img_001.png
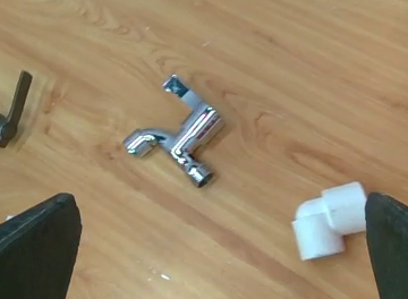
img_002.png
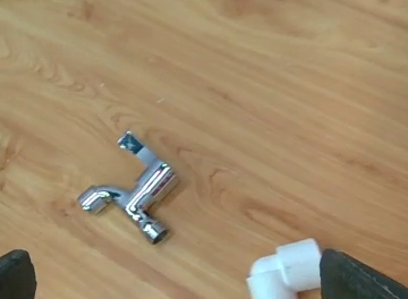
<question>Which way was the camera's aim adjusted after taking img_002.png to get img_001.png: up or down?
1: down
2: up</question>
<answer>1: down</answer>
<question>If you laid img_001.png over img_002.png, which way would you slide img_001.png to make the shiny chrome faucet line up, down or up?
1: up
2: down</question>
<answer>2: down</answer>
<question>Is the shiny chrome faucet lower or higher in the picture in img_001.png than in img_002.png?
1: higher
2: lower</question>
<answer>1: higher</answer>
